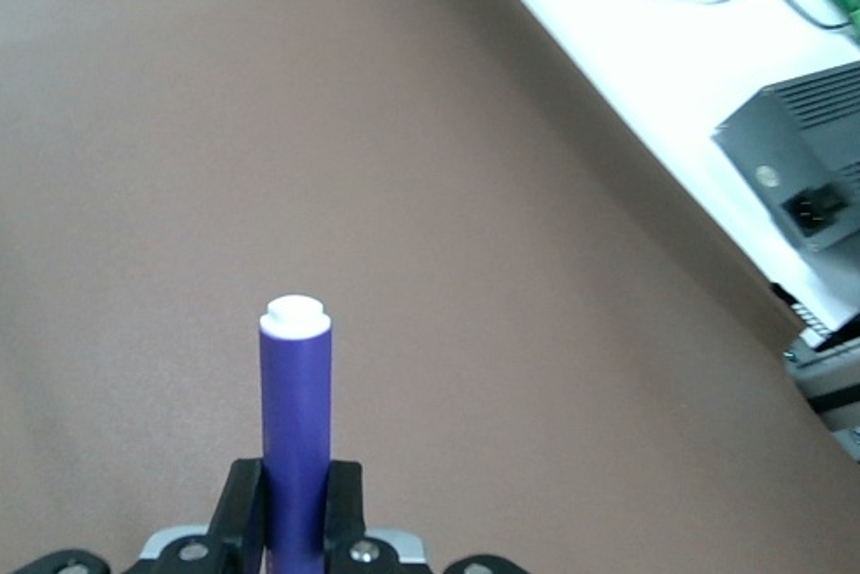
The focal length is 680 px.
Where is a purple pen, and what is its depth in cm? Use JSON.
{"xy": [293, 323], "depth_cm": 14.2}
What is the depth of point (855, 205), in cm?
44.0
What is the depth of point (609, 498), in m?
0.354
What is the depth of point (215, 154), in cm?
39.8
